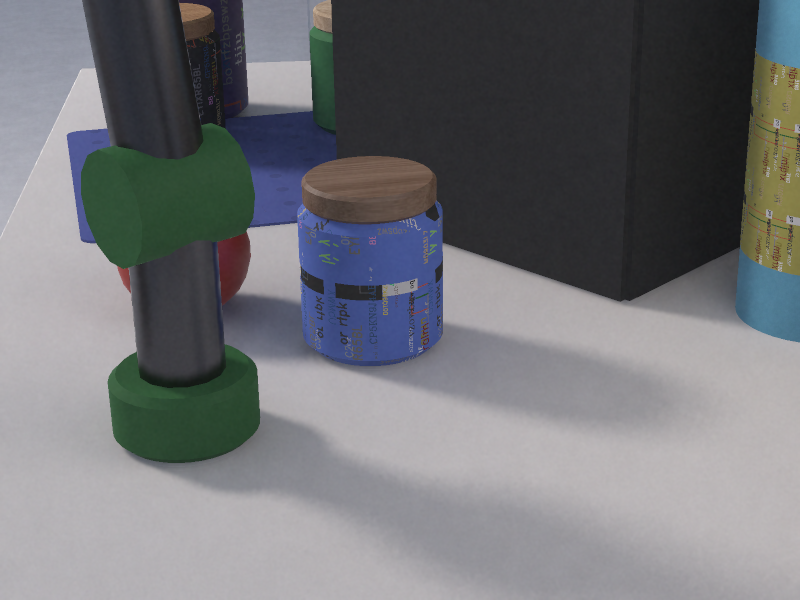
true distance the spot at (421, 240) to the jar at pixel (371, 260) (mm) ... 30
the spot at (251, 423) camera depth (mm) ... 737
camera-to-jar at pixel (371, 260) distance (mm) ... 787
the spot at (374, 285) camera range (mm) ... 793
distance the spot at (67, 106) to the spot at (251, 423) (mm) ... 644
